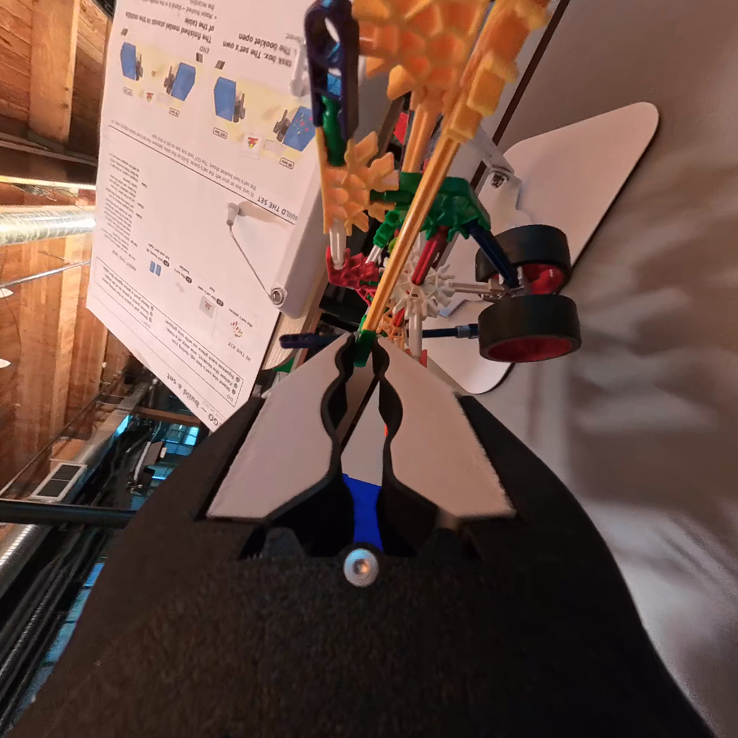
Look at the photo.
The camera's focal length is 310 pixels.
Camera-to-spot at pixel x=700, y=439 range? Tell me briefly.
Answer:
0.14 meters.
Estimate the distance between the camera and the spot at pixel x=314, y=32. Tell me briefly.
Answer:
Close to 0.07 meters.
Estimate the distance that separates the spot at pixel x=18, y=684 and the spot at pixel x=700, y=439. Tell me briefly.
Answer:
Close to 7.18 meters.
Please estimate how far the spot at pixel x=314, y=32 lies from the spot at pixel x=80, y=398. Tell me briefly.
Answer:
About 6.78 meters, straight-line.
